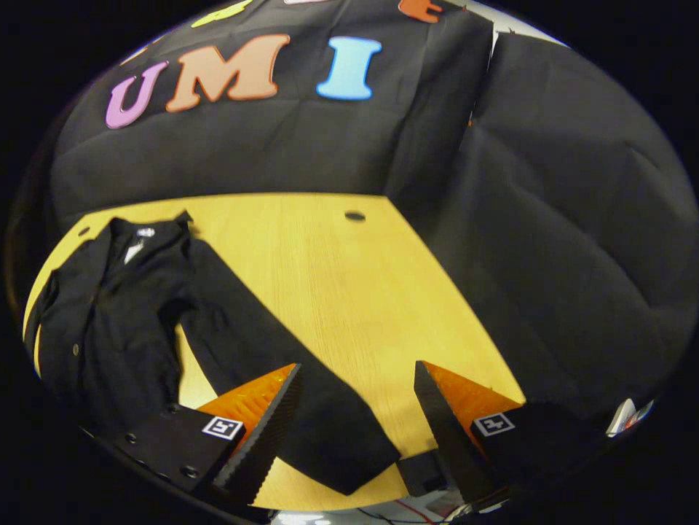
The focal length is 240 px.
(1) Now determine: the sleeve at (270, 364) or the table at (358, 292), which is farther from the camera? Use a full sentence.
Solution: In terms of distance to the camera, between the sleeve at (270, 364) and the table at (358, 292) the larger belongs to the table.
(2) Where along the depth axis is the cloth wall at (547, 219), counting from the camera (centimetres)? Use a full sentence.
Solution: Relative to the camera, the cloth wall at (547, 219) sits at a depth of 49.5 centimetres.
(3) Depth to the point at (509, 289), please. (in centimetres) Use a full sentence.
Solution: In this image, the depth of the point at (509, 289) is roughly 61.3 centimetres.
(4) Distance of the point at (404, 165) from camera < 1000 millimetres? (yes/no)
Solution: Yes
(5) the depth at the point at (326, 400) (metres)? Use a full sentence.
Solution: In camera coordinates, the point at (326, 400) has a depth of 0.198 metres.
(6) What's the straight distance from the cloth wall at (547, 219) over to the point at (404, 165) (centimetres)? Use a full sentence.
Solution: The segment joining the cloth wall at (547, 219) and the point at (404, 165) has a length of 47.8 centimetres.
